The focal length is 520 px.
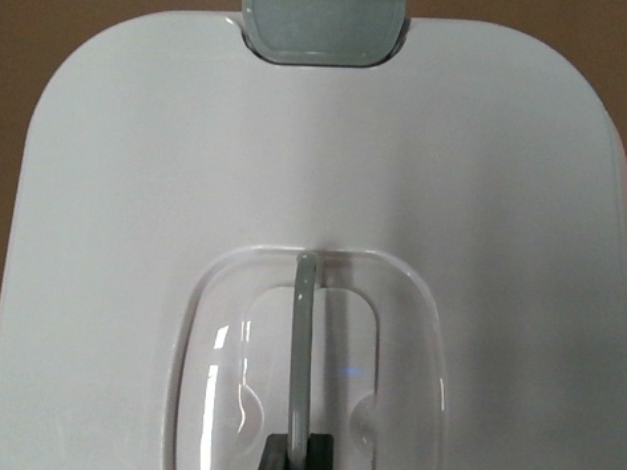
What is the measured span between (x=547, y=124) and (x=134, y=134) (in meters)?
0.165

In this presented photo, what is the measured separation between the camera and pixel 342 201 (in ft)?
0.662

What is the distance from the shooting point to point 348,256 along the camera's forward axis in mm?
198

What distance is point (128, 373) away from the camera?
0.621 ft

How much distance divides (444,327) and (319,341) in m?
0.047

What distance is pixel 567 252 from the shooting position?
19.1cm

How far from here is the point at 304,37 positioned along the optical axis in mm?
209

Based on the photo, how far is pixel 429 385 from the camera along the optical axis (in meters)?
0.184

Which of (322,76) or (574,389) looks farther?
(322,76)

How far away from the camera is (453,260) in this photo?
194 millimetres

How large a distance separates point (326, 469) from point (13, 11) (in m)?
0.379

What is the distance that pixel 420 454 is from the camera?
178mm

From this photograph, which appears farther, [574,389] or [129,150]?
[129,150]

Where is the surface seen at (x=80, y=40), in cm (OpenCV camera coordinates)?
(-15.7, -13.1, 36.0)

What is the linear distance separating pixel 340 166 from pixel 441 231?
4.7 centimetres

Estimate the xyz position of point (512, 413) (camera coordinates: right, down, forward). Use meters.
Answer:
(0.072, 0.065, 0.179)
